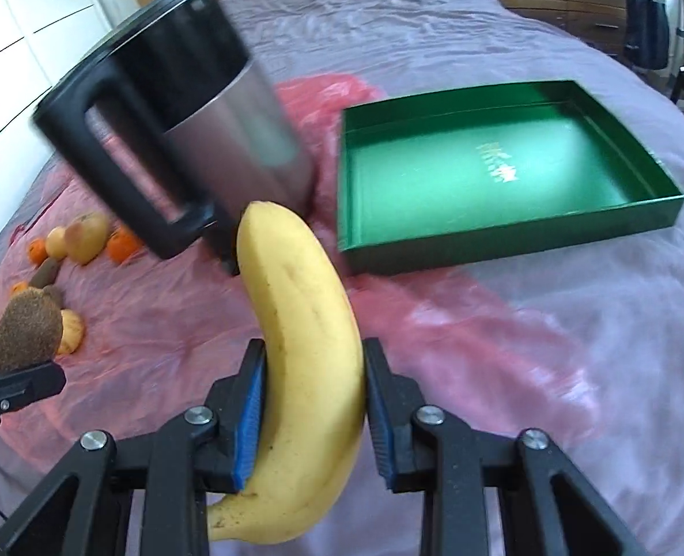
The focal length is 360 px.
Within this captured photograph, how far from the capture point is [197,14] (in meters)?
0.16

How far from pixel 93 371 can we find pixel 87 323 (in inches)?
3.28

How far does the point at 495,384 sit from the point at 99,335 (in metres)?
0.35

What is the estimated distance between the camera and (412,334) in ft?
0.56

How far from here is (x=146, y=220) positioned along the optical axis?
19.8 cm

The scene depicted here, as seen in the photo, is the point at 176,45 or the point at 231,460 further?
the point at 176,45

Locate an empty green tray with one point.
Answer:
[490,169]

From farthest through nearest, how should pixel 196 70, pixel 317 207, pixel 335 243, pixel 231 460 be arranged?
pixel 317 207 > pixel 335 243 > pixel 196 70 > pixel 231 460

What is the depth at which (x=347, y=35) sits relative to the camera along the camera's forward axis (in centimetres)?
65.4

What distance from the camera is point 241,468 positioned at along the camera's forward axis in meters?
0.07

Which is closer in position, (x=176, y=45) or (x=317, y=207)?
(x=176, y=45)

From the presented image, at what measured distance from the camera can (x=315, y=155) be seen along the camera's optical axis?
0.34 meters

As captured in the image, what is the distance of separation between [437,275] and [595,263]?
0.402 feet

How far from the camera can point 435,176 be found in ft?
1.01

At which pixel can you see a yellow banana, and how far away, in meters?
(307,358), 0.097 meters

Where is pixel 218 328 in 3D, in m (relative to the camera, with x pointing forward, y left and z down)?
(0.262, 0.095, 0.040)

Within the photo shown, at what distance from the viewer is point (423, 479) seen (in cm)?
6.7

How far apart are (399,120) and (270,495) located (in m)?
0.39

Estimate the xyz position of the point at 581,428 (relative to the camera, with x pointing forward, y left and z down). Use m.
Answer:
(0.153, -0.136, 0.086)
